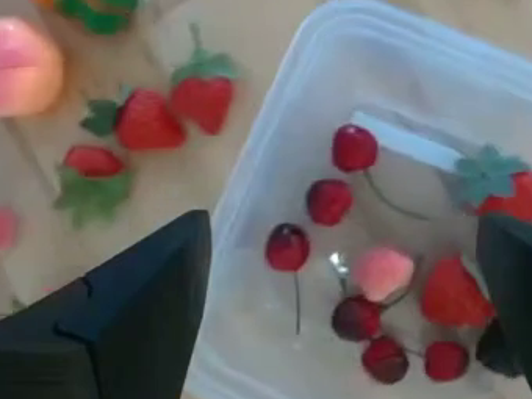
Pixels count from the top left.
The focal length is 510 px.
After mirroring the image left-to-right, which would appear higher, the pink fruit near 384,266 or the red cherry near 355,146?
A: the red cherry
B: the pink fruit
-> A
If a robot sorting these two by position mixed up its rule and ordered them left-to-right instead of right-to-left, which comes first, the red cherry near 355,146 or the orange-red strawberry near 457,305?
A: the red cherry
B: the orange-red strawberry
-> A
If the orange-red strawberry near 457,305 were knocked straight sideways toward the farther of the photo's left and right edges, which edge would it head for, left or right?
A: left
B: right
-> A
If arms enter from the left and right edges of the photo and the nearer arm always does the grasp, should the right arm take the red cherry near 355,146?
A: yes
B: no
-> A
